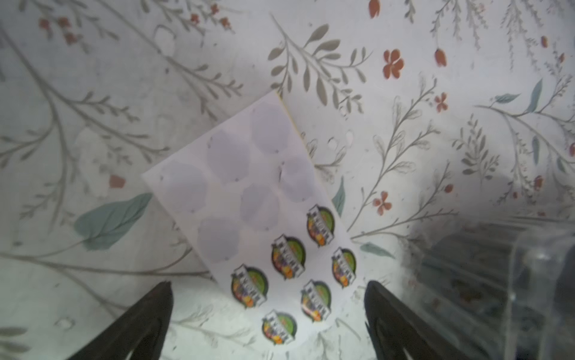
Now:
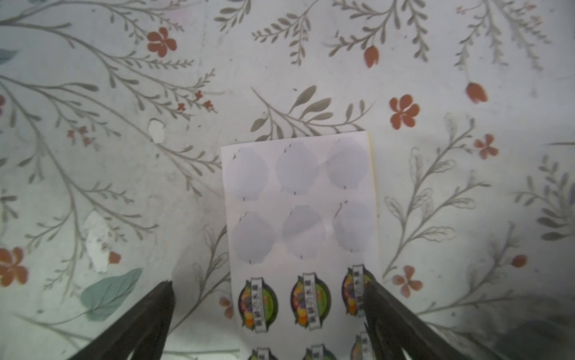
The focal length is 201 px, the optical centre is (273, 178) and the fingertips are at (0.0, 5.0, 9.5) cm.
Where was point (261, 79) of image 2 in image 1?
[279, 7]
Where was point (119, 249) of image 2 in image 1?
[123, 172]
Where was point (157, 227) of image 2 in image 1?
[168, 150]
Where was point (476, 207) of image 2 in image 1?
[429, 148]
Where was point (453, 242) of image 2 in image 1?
[414, 174]
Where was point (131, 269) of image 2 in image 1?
[138, 194]
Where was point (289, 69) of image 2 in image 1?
[306, 3]
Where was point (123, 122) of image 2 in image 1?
[122, 23]
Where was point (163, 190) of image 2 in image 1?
[174, 111]
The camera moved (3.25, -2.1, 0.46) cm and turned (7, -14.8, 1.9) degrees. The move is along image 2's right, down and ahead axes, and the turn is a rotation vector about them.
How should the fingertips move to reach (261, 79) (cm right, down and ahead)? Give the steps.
Same point in image 1: (279, 7)
Lens distortion: small
Without the rotation = (279, 7) rotated by (-7, 14.8, -1.9) degrees = (325, 39)
Shift in x = 325 - 261 = 64 px
Pixels from centre = 325 - 273 = 52 px
Depth = (focal length * move right - pixels from centre * move ahead) / shift = (201 * 3.25 - 52 * 0.46) / 64 = (653.25 - 23.92) / 64 = 629.33 / 64 = 9.8 cm
Right of the camera ≈ -0.6 cm
Down from the camera ≈ -4.5 cm
From the fingertips = (right, down, depth) - fingertips = (-0.6, -4.5, 9.8) - (0.0, 5.0, 9.5) = (-0.6, -9.5, 0.3) cm
Would closing now pinch that exact spot? no
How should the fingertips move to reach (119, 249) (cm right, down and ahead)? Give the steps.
Same point in image 1: (123, 172)
Lens distortion: small
Without the rotation = (123, 172) rotated by (-7, 14.8, -1.9) degrees = (192, 199)
Shift in x = 192 - 119 = 73 px
Pixels from centre = 192 - 273 = -81 px
Depth = (focal length * move right - pixels from centre * move ahead) / shift = (201 * 3.25 - (-81) * 0.46) / 73 = (653.25 - (-37.26)) / 73 = 690.51 / 73 = 9.5 cm
Right of the camera ≈ -7.2 cm
Down from the camera ≈ 3.1 cm
From the fingertips = (right, down, depth) - fingertips = (-7.2, 3.1, 9.5) - (0.0, 5.0, 9.5) = (-7.2, -1.9, 0.0) cm
Would closing now pinch that exact spot? no
